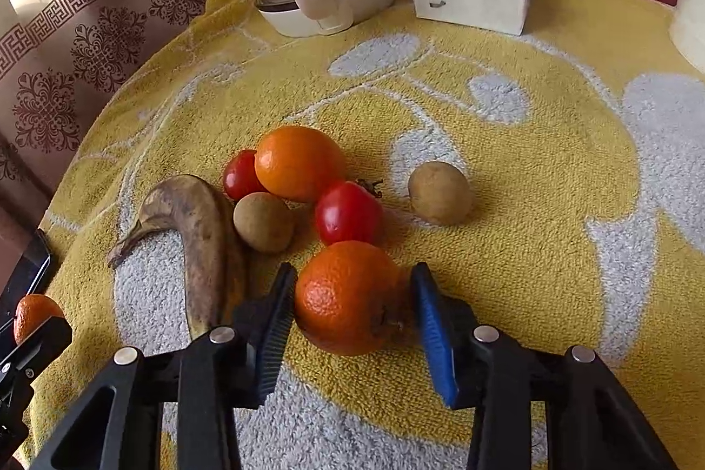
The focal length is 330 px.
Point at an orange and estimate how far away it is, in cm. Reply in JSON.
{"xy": [299, 160], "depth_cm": 14.0}
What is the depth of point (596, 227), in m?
0.114
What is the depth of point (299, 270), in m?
0.141
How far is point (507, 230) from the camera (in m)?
0.127
